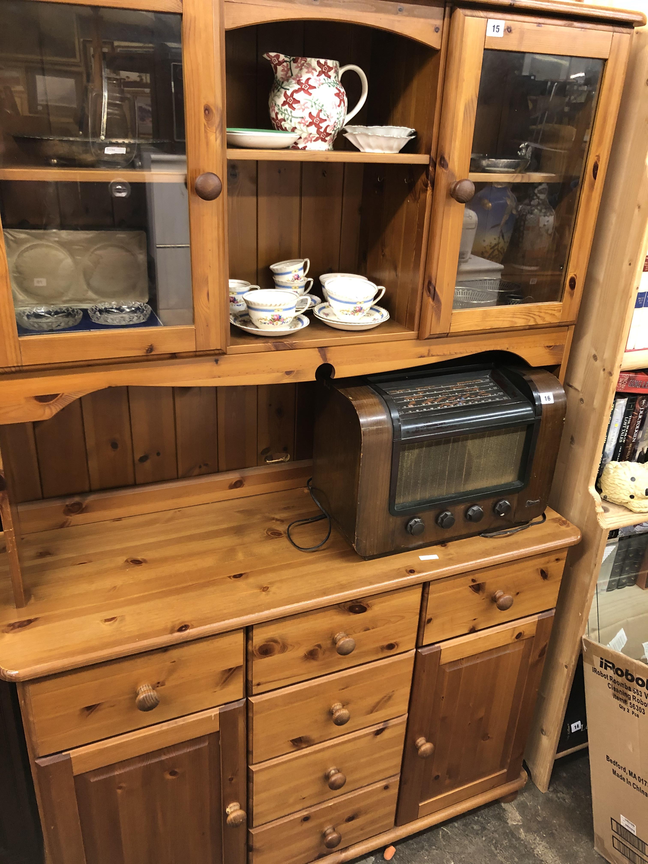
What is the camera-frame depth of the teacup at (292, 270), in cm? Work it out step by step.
Opposite edges: (270, 268), (309, 261)
Physical size parallel to the image plane ~ 8.2 cm
Apparent size = sqrt((309 - 270)**2 + (268 - 261)**2) = 40 px
Focal length ~ 680 px
Depth = focal length * physical size / apparent size = 680 * 8.2 / 40 = 139.4 cm
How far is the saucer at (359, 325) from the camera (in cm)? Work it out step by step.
Opposite edges: (313, 314), (388, 319)
Physical size parallel to the image plane ~ 14.4 cm
Apparent size = sqrt((388 - 313)**2 + (319 - 314)**2) = 75 px
Depth = focal length * physical size / apparent size = 680 * 14.4 / 75 = 130.6 cm
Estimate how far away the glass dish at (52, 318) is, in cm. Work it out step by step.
Opposite edges: (15, 318), (82, 318)
Physical size parallel to the image plane ~ 10.1 cm
Apparent size = 82 - 15 = 67 px
Depth = focal length * physical size / apparent size = 680 * 10.1 / 67 = 102.5 cm
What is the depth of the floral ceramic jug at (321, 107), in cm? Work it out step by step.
Opposite edges: (268, 99), (366, 99)
Physical size parallel to the image plane ~ 17.1 cm
Apparent size = 366 - 268 = 98 px
Depth = focal length * physical size / apparent size = 680 * 17.1 / 98 = 118.7 cm
